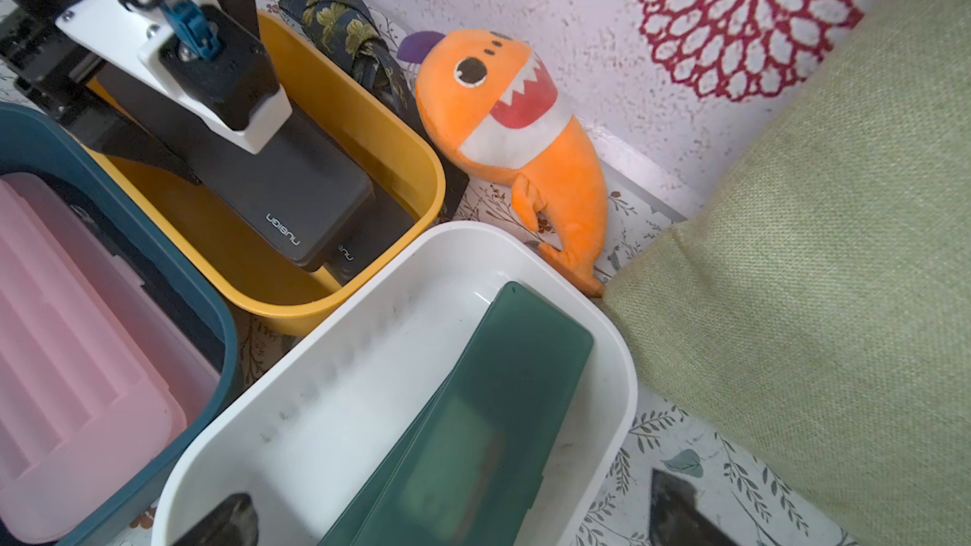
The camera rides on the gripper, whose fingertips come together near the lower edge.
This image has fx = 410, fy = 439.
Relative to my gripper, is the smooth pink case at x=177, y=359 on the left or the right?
left

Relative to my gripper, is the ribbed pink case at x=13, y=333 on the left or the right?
left

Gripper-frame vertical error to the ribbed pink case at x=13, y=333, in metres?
down: 0.023 m

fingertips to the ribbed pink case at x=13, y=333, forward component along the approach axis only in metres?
0.109 m

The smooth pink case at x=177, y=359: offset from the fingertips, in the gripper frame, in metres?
left: 0.159 m, down: 0.051 m and forward: 0.127 m

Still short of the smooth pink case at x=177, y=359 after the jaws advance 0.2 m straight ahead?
no

